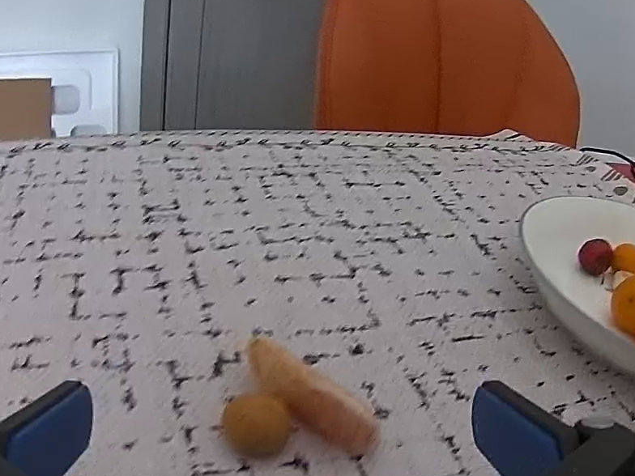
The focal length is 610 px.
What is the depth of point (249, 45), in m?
1.678
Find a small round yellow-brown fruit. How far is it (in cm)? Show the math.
Pixel: (257, 425)
Endpoints: (221, 425), (291, 425)
Apparent size = 291 - 221 = 70 px
True size ≈ 2.7 cm
Depth = focal length * true size / apparent size = 610 * 2.7 / 70 = 23.5 cm
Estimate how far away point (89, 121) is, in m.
1.636
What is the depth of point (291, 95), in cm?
178.7
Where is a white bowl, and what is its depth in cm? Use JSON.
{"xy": [559, 224], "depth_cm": 38.6}
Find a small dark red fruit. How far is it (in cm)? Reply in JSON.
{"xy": [595, 253], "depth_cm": 36.8}
